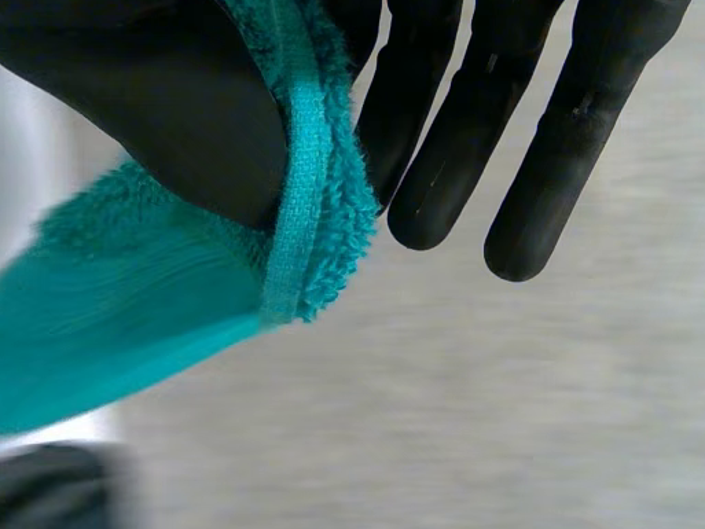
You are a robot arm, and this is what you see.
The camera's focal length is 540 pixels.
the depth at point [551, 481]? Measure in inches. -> 24.5 in
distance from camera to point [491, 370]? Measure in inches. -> 24.1 in
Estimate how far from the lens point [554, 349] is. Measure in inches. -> 23.9 in
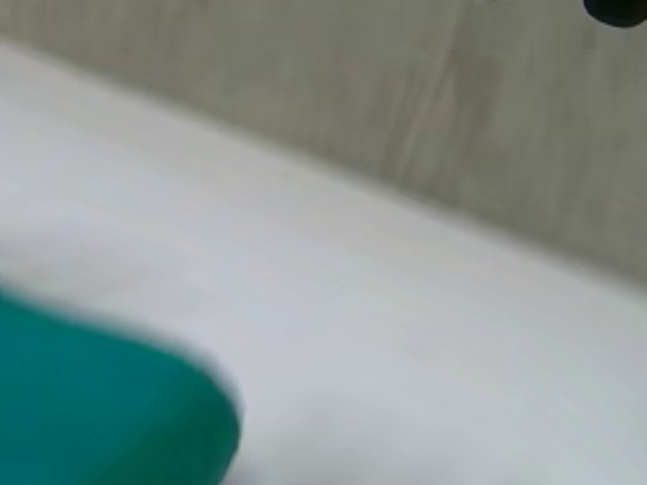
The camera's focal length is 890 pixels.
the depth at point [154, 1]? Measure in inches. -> 30.7 in
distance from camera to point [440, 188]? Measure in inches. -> 27.7 in
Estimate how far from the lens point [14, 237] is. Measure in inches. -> 16.8 in
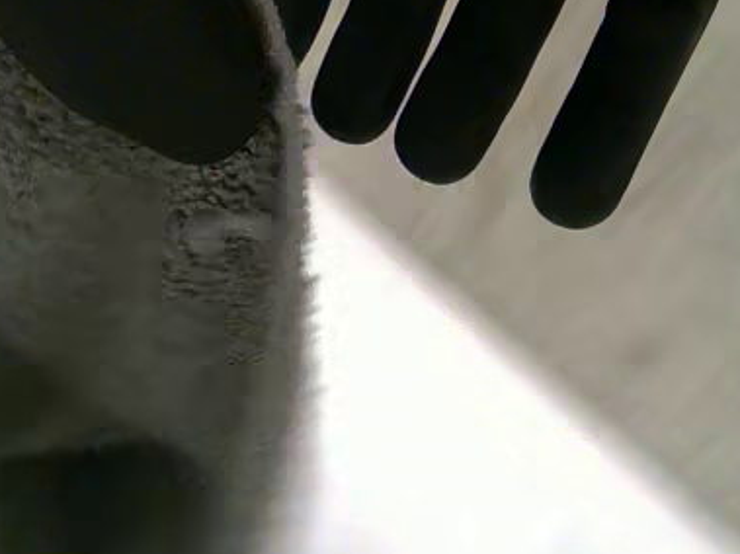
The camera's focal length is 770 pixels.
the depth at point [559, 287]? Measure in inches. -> 25.4 in
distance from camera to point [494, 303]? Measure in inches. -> 26.6 in
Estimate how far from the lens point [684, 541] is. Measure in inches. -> 21.0 in
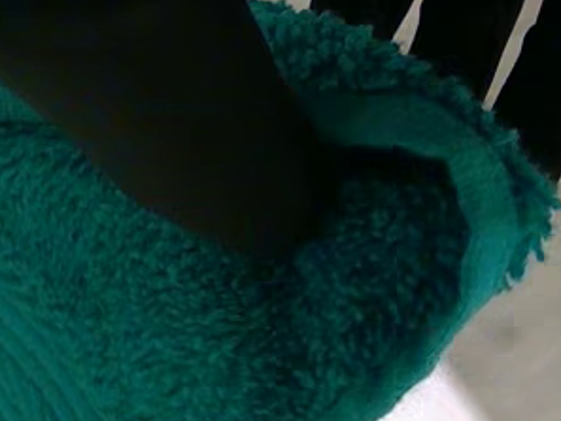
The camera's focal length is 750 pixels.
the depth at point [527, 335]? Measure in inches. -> 26.0 in
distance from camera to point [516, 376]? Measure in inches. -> 26.2 in
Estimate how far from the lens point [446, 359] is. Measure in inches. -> 27.7 in
